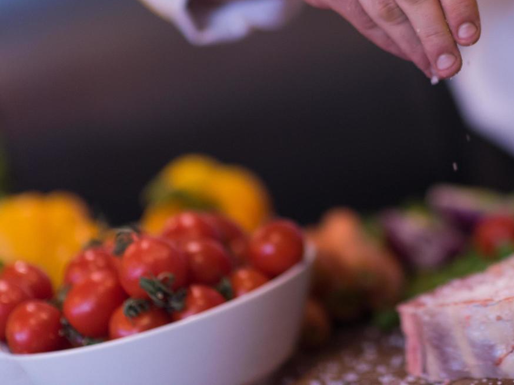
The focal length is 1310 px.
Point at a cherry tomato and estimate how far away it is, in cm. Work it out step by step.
Pixel: (93, 303)
Endpoints: (77, 331), (112, 270)
Apparent span = sqrt((112 - 77)^2 + (331 - 270)^2) = 70 px
Real span ≈ 3.6 cm
Depth = focal length * real span / apparent span = 1310 * 3.6 / 70 = 67.4 cm
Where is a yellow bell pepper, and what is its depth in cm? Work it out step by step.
Pixel: (206, 193)
Endpoints: (147, 191), (269, 196)
Apparent span = sqrt((269 - 147)^2 + (196 - 191)^2) = 122 px
Real span ≈ 9.3 cm
Depth = focal length * real span / apparent span = 1310 * 9.3 / 122 = 99.9 cm
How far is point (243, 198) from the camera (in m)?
1.006
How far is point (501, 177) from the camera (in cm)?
108.2
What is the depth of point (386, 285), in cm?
84.2
